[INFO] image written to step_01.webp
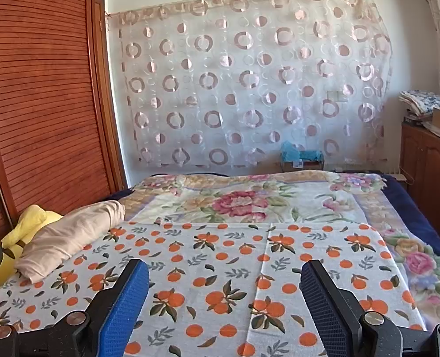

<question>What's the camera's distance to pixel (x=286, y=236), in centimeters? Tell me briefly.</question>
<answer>Around 50.7 cm.</answer>
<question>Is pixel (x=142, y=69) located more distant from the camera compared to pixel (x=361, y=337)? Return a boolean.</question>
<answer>true</answer>
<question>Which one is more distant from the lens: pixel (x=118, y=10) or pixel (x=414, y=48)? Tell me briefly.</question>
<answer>Looks like pixel (x=118, y=10).</answer>
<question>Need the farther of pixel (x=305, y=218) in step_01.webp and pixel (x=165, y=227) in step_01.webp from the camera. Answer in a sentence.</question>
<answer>Pixel (x=305, y=218) in step_01.webp is further.</answer>
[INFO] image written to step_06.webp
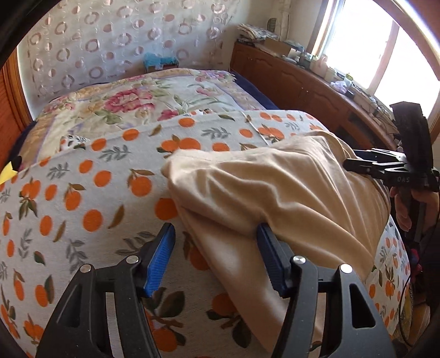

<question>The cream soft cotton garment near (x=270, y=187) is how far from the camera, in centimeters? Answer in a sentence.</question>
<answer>It's about 10.8 cm away.</answer>
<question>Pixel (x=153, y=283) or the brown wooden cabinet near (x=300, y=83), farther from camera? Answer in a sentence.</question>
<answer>The brown wooden cabinet near (x=300, y=83) is further.</answer>
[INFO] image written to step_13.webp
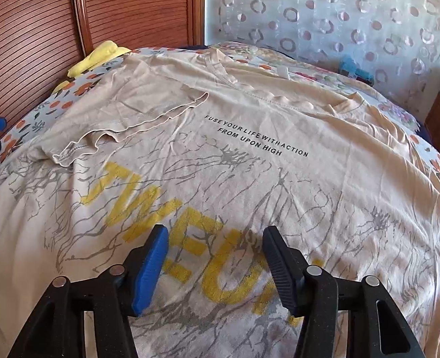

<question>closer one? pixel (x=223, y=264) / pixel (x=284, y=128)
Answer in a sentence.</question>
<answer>The nearer one is pixel (x=223, y=264).</answer>
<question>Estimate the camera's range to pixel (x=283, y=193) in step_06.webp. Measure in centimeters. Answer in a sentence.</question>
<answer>The depth is 11.1 cm.</answer>
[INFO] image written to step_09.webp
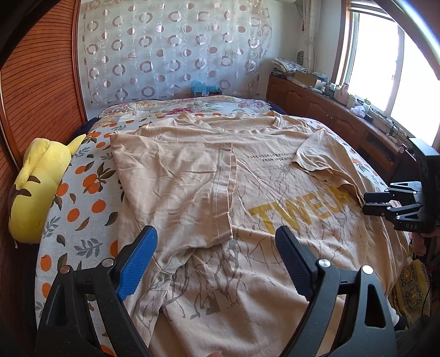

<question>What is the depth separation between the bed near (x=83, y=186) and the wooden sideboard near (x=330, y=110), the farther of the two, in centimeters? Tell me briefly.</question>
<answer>Approximately 100.6 cm.</answer>
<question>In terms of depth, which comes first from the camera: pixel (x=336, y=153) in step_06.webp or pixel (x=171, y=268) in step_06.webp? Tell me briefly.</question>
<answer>Looks like pixel (x=171, y=268) in step_06.webp.</answer>
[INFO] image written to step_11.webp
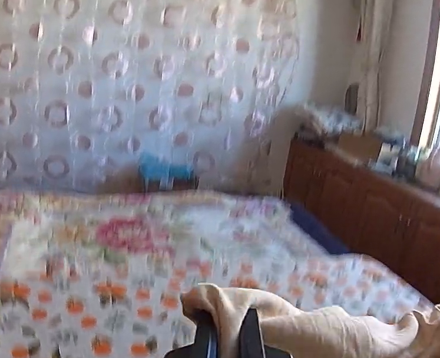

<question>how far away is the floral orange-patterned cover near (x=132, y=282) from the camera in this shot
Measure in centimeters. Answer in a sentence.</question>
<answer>It's 48.5 cm away.</answer>
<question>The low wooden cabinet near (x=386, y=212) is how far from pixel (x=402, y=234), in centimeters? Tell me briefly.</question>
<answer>Approximately 15.8 cm.</answer>
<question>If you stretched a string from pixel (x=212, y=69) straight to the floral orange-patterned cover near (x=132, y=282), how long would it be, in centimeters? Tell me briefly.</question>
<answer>Approximately 187.8 cm.</answer>
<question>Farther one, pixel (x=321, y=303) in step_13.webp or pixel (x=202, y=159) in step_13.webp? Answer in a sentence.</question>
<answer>That's pixel (x=202, y=159) in step_13.webp.</answer>
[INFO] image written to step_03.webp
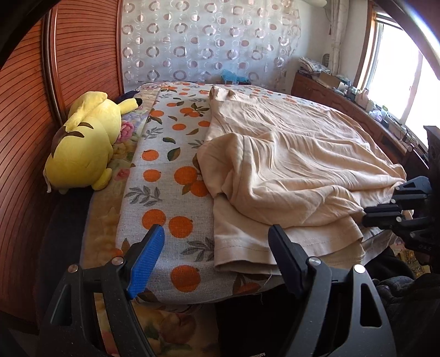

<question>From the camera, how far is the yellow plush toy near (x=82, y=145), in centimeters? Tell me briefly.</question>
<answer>Approximately 33.4 cm.</answer>
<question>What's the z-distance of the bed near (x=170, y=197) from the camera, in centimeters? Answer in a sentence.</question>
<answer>The camera is 14.9 cm from the bed near (x=170, y=197).</answer>
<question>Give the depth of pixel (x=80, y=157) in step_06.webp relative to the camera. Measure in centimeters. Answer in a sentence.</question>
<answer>Its depth is about 14.3 cm.</answer>
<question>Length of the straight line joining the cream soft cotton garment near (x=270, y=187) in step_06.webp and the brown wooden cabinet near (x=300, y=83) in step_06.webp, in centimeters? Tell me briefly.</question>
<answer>Best guess: 146.4 cm.</answer>
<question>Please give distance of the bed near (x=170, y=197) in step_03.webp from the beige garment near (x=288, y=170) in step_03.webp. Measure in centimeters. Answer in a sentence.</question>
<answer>I get 12.5 cm.</answer>
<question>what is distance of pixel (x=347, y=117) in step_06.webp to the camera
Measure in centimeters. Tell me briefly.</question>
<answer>About 86.6 cm.</answer>
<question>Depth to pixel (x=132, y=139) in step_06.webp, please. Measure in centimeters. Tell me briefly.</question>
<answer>About 17.0 cm.</answer>
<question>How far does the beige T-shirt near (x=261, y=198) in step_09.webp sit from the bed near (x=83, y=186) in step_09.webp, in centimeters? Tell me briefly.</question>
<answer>About 24.3 cm.</answer>
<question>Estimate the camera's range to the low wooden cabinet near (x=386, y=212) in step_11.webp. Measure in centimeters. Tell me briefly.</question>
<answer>Roughly 174.0 cm.</answer>
